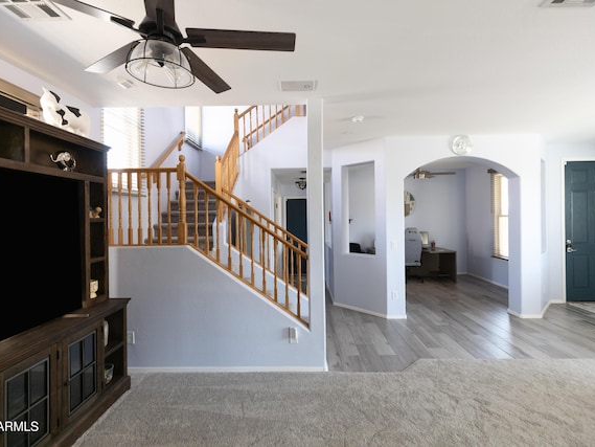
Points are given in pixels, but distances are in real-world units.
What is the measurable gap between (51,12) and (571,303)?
7.33m

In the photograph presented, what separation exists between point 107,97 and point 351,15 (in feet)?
8.20

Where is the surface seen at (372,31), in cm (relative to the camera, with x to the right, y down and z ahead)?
(48, -122, 202)

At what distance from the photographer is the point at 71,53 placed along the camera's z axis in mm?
2305

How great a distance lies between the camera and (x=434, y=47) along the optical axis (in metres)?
2.20

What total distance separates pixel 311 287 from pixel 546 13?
2.57m

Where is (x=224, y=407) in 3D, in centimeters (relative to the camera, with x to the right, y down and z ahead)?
(-58, 145, 251)

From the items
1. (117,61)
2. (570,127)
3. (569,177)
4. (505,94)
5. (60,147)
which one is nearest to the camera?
(117,61)

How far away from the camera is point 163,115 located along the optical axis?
5304mm

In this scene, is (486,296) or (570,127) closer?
(570,127)

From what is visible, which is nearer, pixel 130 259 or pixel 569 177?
pixel 130 259

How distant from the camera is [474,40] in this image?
2115 millimetres

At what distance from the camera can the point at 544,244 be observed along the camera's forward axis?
5037mm

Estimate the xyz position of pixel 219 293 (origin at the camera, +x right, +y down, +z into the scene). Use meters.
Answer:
(-0.77, 0.68, 3.11)

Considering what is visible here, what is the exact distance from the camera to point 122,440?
2150mm

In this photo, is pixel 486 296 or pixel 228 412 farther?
pixel 486 296

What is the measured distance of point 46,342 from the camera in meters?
1.91

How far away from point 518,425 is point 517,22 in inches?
105

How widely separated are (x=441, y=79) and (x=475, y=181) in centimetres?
557

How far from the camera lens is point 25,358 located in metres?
1.77

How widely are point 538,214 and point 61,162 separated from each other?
5.69 m

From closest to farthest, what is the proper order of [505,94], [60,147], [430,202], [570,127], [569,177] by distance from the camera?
[60,147] → [505,94] → [570,127] → [569,177] → [430,202]

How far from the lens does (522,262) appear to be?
15.1 ft
